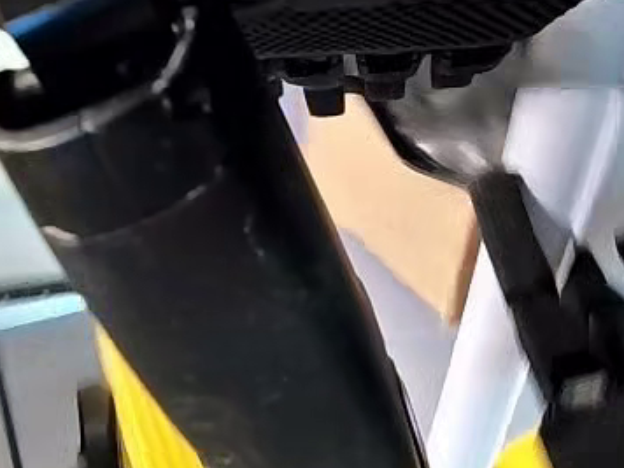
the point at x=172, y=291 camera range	59 mm.
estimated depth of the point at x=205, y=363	65 mm.
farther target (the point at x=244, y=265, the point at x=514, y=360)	The point at x=514, y=360.
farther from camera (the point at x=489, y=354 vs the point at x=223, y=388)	The point at x=489, y=354.
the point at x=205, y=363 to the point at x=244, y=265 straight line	15 mm.
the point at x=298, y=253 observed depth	61 mm.
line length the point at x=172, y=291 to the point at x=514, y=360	168 mm.
